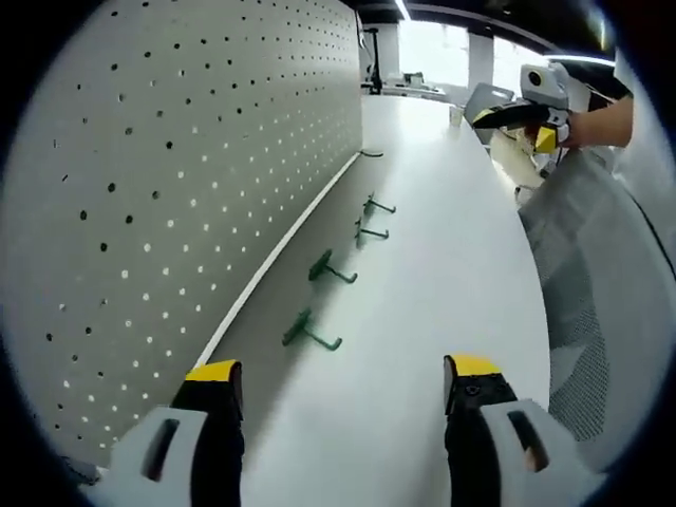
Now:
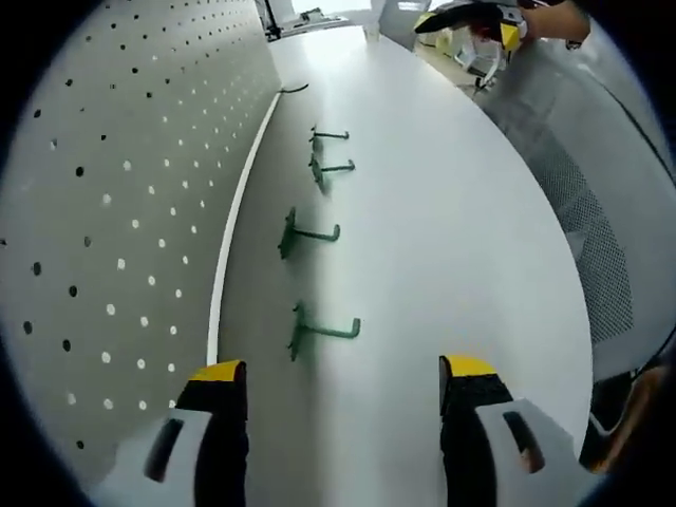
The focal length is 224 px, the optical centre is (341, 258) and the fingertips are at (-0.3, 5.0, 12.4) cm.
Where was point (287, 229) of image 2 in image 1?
[320, 262]
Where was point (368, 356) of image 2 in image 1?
[337, 367]
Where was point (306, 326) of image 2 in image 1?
[303, 328]
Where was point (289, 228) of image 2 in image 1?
[322, 262]
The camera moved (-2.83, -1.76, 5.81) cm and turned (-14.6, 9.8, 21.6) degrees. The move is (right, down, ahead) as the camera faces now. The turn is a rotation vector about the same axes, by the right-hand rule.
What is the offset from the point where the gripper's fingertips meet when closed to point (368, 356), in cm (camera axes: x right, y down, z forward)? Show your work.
In image 1: (337, 367)
Lens distortion: small
Corrected for the turn = (337, 367) rotated by (14.6, -9.8, -21.6) degrees = (328, 306)
Disparity in y = 306 - 356 = -50 px
Pixels from centre = 306 - 258 = 48 px
Depth = (focal length · move down - pixels from centre · move ahead) / disparity = (224 · (-1.76) - 48 · 5.81) / (-50) = (-394.24 - 278.88) / (-50) = -673.12 / (-50) = 13.5 cm
Right of the camera ≈ 1.8 cm
Down from the camera ≈ 6.4 cm
Offset = (right, down, depth) - fingertips = (1.8, 6.4, 13.5) - (-0.3, 5.0, 12.4) = (2.1, 1.4, 1.1) cm
Between the fingers? maybe
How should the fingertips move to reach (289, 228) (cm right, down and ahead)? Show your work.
In image 1: (322, 262)
Lens distortion: too large to triangulate
Depth by eye ≈ 18.0 cm
Right of the camera = (x - centre x) · depth / focal length = (289 - 341) · 18.0 / 224 = -4.2 cm
Down from the camera = (y - centre y) · depth / focal length = (228 - 258) · 18.0 / 224 = -2.4 cm
Offset = (right, down, depth) - fingertips = (-4.2, -2.4, 18.0) - (-0.3, 5.0, 12.4) = (-3.9, -7.4, 5.6) cm
Between the fingers? no
